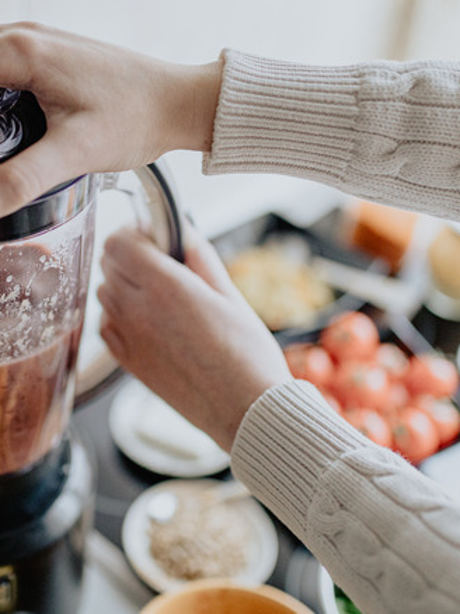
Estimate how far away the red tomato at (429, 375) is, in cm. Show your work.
Opposite edges: (405, 378), (459, 378)
True size ≈ 6.8 cm
Size in the image = 459 - 405 = 54 px
Focal length ≈ 850 px
Distance from the camera = focal length * true size / size in the image = 850 * 6.8 / 54 = 107.0 cm
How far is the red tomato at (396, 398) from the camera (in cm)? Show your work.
Opposite edges: (404, 385), (382, 415)
True size ≈ 4.6 cm
Size in the image = sqrt((404 - 382)^2 + (415 - 385)^2) = 37 px
Distance from the camera = focal length * true size / size in the image = 850 * 4.6 / 37 = 105.7 cm
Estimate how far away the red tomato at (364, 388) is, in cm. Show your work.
Opposite edges: (331, 385), (390, 385)
True size ≈ 7.2 cm
Size in the image = 390 - 331 = 59 px
Distance from the camera = focal length * true size / size in the image = 850 * 7.2 / 59 = 103.7 cm
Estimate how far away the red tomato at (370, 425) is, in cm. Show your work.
Opposite edges: (345, 411), (392, 447)
True size ≈ 7.0 cm
Size in the image = sqrt((392 - 345)^2 + (447 - 411)^2) = 59 px
Distance from the camera = focal length * true size / size in the image = 850 * 7.0 / 59 = 100.8 cm
